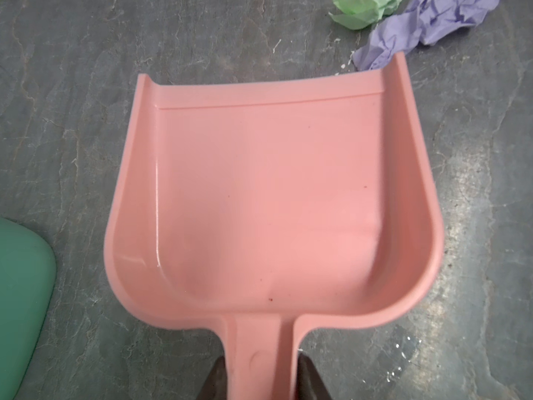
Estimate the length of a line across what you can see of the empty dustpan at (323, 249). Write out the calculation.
True span ≈ 13.8 cm
Edge pixels: (105, 268), (443, 240)
Span in the image = sqrt((443 - 105)^2 + (268 - 240)^2) = 339 px
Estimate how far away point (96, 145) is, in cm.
27.7
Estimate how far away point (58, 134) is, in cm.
29.4
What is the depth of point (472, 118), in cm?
19.5
